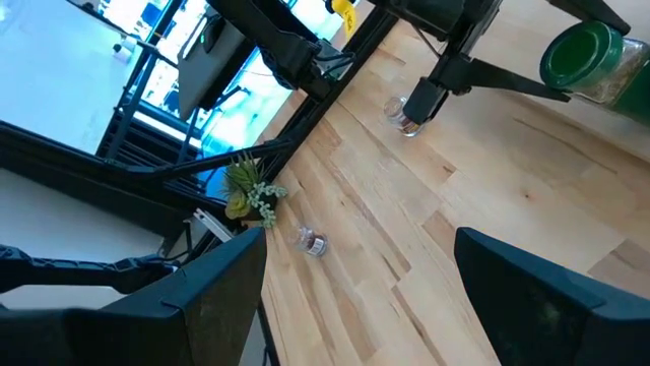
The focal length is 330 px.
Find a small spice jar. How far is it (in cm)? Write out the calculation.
Pixel: (312, 242)
Endpoints: (298, 236), (326, 249)
Size in the image = sqrt((326 - 298)^2 + (249 - 236)^2) = 31 px
Actual size: about 5.1 cm
Depth = focal length * actual size / size in the image = 330 * 5.1 / 31 = 54.3 cm
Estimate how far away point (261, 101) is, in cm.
291.4
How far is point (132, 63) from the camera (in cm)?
285.3
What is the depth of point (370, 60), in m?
0.67
